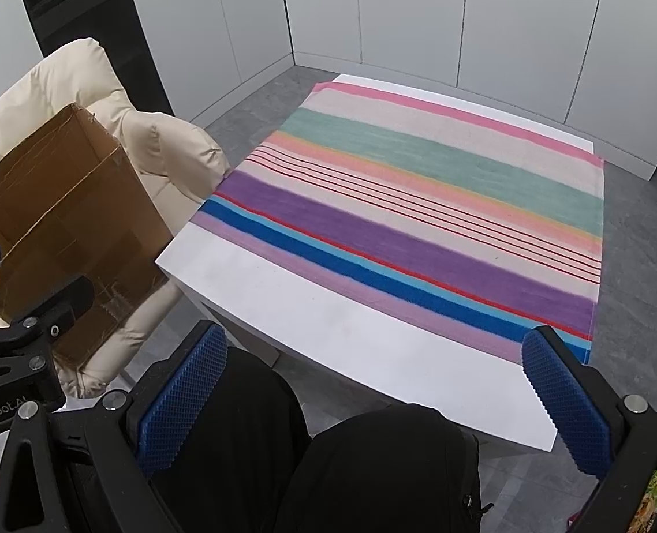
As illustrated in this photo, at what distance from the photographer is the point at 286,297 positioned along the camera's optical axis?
41.7 centimetres

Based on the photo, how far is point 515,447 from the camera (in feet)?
0.990

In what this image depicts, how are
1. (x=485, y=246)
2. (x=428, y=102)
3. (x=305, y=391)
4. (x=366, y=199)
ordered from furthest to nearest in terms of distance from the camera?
(x=305, y=391) → (x=428, y=102) → (x=366, y=199) → (x=485, y=246)

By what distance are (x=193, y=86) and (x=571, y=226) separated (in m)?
1.436

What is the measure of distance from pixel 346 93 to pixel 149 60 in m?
0.919

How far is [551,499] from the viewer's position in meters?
0.580

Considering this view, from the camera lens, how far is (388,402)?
359 millimetres

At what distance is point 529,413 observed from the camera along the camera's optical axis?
0.300m

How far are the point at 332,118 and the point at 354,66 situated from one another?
1.116m

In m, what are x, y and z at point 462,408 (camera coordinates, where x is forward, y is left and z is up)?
(0.320, -0.129, -0.146)

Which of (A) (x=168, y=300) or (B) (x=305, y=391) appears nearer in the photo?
(A) (x=168, y=300)

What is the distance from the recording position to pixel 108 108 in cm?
60.6

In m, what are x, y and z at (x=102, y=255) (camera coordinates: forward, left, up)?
(0.397, 0.297, 0.005)

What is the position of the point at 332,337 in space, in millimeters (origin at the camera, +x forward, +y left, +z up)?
(383, -3, -78)

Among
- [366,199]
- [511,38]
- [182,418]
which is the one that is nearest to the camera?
[182,418]

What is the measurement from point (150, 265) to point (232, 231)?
14.1cm

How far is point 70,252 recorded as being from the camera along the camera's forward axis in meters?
0.352

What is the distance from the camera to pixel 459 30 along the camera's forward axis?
3.413 ft

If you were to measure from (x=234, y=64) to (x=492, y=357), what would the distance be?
156.3 centimetres

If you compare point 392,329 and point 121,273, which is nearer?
point 392,329

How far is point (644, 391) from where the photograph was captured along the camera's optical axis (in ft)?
2.030

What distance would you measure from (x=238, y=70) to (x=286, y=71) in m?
0.319

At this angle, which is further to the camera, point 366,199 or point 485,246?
point 366,199
